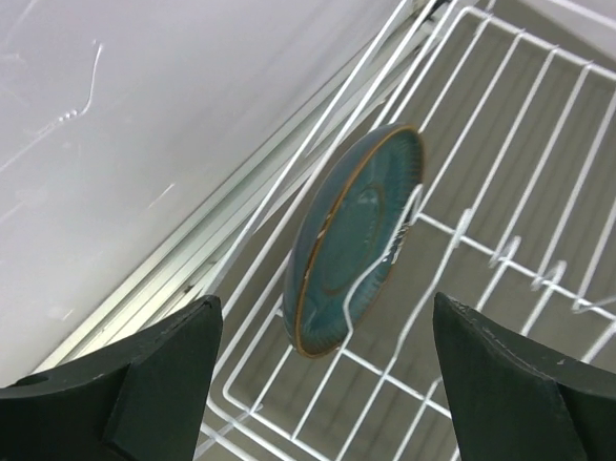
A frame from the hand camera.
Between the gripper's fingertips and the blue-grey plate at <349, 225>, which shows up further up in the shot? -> the blue-grey plate at <349, 225>
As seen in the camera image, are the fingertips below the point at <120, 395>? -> no
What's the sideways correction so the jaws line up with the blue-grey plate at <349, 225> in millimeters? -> 13 to the right
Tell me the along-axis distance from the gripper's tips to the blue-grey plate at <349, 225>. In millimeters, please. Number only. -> 74
